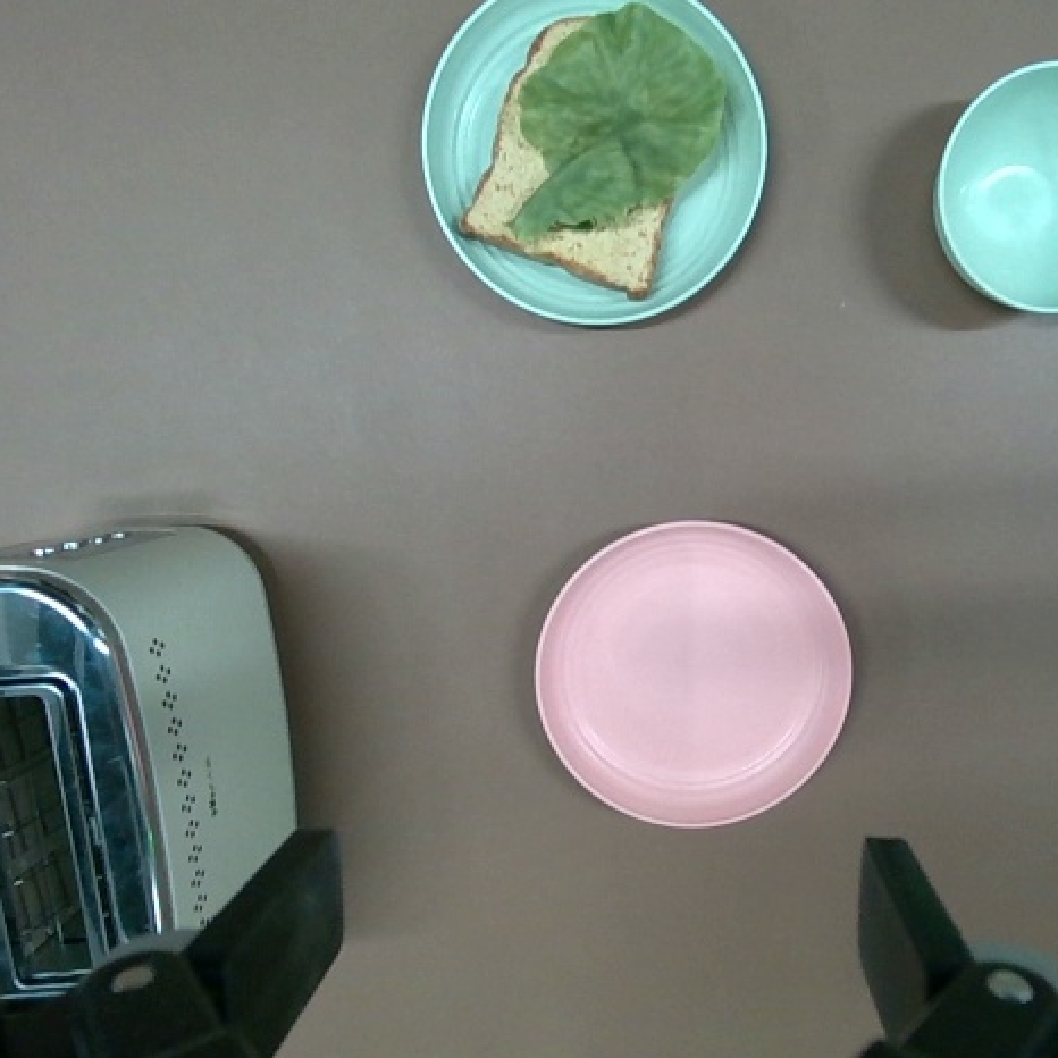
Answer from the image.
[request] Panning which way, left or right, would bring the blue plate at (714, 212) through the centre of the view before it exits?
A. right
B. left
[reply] A
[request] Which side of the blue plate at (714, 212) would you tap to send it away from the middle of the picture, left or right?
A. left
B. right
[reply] A
